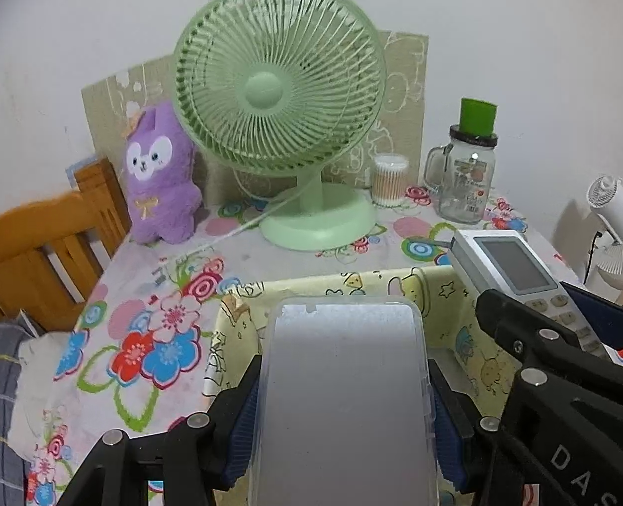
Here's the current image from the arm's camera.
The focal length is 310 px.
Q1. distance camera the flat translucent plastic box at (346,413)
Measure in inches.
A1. 3.3 in from the camera.

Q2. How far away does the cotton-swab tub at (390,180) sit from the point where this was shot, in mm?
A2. 446 mm.

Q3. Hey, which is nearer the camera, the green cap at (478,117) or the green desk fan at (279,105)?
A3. Going with the green desk fan.

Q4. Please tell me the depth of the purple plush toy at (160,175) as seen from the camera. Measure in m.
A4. It's 0.398 m away.

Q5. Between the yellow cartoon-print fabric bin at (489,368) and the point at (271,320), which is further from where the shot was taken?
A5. The yellow cartoon-print fabric bin at (489,368).

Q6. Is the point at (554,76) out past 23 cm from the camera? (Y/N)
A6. Y

